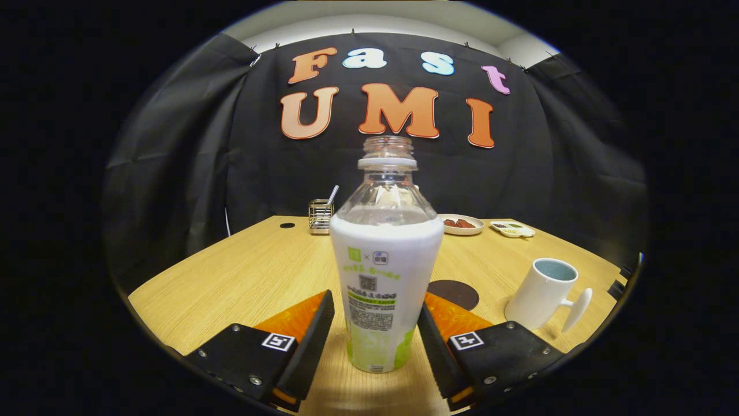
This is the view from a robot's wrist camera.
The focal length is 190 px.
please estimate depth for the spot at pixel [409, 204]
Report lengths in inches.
3.6 in
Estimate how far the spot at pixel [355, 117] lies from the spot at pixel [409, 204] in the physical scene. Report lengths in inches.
30.3 in
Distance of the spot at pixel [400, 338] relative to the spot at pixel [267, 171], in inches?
35.4 in
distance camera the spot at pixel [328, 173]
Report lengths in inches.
30.0 in
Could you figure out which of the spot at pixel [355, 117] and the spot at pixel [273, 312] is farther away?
the spot at pixel [355, 117]
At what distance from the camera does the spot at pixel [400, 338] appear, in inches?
4.2 in
